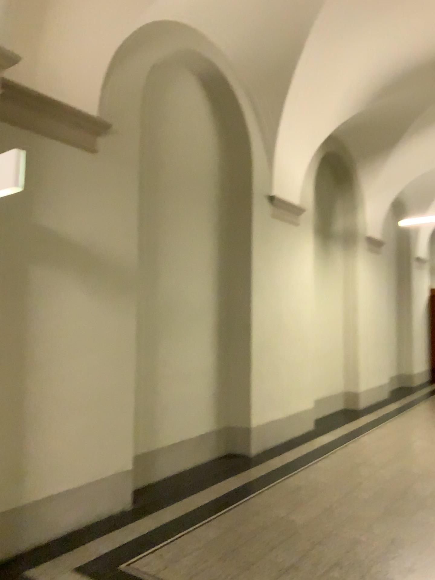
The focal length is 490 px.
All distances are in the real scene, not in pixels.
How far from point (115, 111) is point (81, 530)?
10.5ft

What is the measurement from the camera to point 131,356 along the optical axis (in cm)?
406

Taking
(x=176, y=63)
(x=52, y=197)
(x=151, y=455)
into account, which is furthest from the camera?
(x=176, y=63)

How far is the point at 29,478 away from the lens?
3242 mm

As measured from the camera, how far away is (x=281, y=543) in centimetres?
331

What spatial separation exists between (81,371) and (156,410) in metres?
1.24

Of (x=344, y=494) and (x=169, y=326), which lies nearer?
(x=344, y=494)

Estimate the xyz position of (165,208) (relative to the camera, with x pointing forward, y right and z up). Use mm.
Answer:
(4812, -522, 786)

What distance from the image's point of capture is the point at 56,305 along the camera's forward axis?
11.3ft

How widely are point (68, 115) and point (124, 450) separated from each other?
8.56 ft

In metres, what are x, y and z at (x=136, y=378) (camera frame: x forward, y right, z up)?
(4.43, -0.75, -0.82)

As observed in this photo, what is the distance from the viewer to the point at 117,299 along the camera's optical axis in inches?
155

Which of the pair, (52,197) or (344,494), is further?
(344,494)

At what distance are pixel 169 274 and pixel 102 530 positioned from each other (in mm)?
2338

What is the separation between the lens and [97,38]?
12.3 ft

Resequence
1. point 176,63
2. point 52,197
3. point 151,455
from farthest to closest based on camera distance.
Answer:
point 176,63 → point 151,455 → point 52,197

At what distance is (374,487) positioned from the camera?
14.5 ft

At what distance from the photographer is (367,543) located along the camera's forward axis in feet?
11.0

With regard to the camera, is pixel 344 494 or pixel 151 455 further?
pixel 151 455

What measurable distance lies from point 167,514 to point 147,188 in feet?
9.42

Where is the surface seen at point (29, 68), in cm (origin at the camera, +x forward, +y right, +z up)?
(331, -128, 149)

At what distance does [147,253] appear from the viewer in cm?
466

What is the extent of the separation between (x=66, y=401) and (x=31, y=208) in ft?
4.49
